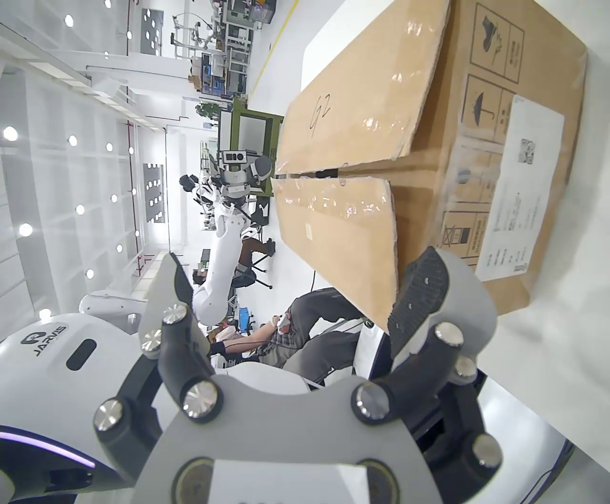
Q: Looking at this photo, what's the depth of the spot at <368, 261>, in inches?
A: Around 7.4 in.
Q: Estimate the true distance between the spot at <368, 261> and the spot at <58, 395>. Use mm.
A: Around 464 mm.
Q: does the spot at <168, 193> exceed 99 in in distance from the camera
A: Yes.
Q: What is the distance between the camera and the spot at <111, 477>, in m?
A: Around 0.299 m.
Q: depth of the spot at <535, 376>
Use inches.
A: Around 7.8 in.
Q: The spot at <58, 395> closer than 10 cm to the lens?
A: No.
